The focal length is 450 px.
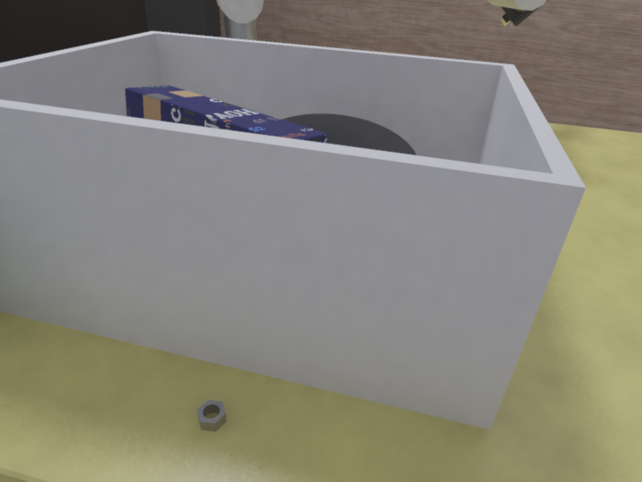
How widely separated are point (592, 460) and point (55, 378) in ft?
1.14

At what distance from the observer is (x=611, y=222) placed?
536 mm

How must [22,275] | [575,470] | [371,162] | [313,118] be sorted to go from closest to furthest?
[371,162] < [575,470] < [22,275] < [313,118]

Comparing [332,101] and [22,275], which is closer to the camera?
[22,275]

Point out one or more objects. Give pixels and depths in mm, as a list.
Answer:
- nut [209,410]: 285 mm

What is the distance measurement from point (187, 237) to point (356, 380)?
5.59 inches

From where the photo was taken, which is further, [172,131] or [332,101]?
[332,101]

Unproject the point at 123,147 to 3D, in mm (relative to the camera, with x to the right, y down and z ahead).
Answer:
(-109, -52, 248)

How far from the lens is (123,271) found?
29.8 centimetres

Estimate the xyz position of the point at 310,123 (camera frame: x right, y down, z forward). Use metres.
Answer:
(-0.010, -0.113, 0.430)

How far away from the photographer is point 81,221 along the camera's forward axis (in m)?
0.28

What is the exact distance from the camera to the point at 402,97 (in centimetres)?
47.6

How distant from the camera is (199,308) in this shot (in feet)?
0.98

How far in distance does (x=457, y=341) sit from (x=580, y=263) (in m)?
0.27

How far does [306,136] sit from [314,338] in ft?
0.44

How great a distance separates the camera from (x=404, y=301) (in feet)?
0.83

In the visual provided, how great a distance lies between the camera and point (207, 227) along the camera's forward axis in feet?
0.86

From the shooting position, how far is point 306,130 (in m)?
0.32
